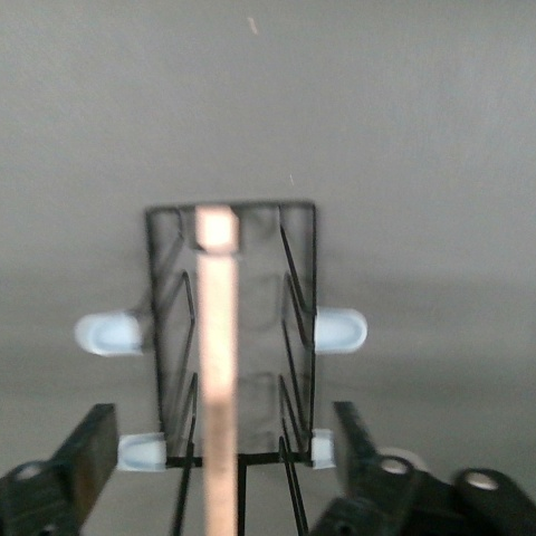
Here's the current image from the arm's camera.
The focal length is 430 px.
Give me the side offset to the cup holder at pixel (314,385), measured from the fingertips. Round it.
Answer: 0.06 m right.
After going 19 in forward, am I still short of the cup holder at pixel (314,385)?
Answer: No.
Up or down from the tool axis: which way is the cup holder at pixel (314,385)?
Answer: Down.
